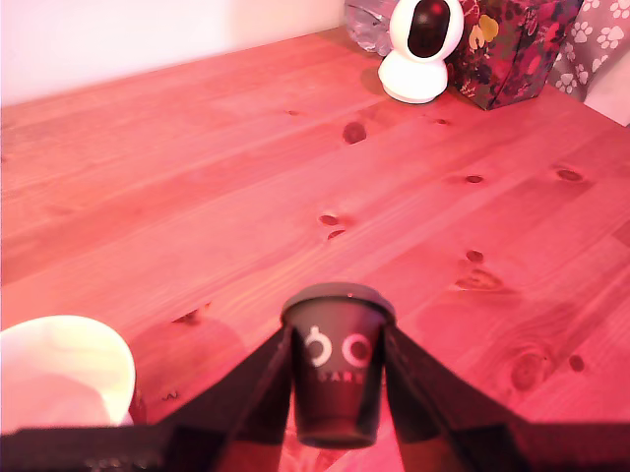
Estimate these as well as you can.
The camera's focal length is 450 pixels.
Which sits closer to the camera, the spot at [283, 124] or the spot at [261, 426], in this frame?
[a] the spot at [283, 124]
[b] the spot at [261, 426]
[b] the spot at [261, 426]
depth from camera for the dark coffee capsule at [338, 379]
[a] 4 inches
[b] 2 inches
[a] 4 inches
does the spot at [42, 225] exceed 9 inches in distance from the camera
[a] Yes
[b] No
[a] Yes
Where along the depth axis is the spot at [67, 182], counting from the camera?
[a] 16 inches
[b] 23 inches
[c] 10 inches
[a] 16 inches
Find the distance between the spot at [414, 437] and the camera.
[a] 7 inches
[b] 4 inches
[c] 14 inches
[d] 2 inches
[b] 4 inches
